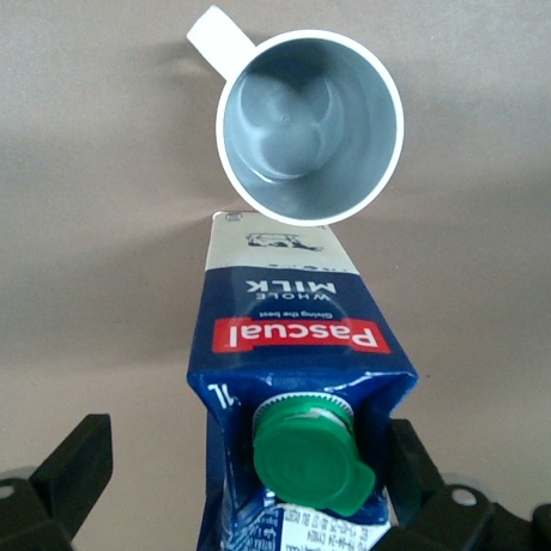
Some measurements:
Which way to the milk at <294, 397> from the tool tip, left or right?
The milk at <294, 397> is positioned to the gripper's right.
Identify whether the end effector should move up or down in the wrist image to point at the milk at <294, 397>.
To point right at the milk at <294, 397>, the image-frame shift for the gripper is up.
